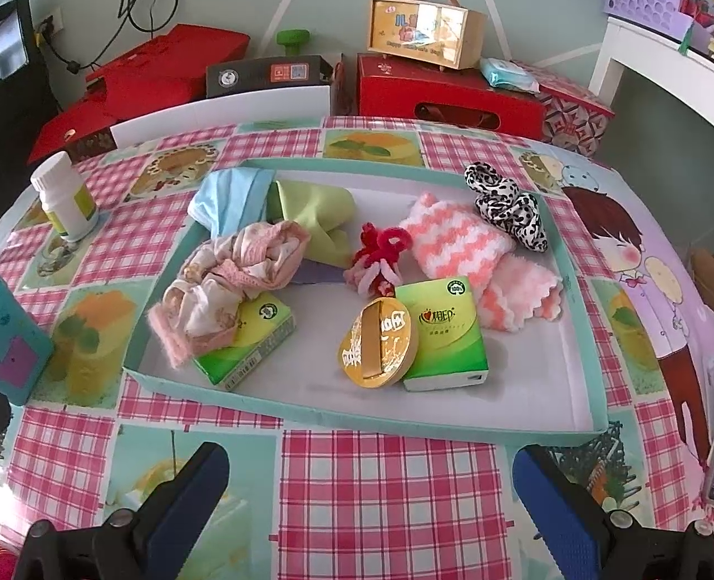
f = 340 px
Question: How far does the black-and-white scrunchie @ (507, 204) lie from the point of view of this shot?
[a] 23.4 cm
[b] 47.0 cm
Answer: [a]

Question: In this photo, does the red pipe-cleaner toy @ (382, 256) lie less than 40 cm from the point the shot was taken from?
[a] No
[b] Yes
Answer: [b]

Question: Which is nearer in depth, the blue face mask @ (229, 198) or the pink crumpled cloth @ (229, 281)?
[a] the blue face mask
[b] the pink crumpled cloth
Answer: [b]

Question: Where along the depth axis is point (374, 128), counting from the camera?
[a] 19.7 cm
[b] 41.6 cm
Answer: [b]

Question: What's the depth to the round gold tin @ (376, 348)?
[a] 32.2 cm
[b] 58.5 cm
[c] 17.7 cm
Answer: [c]

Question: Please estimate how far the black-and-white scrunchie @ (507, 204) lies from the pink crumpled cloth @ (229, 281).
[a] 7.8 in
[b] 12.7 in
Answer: [a]

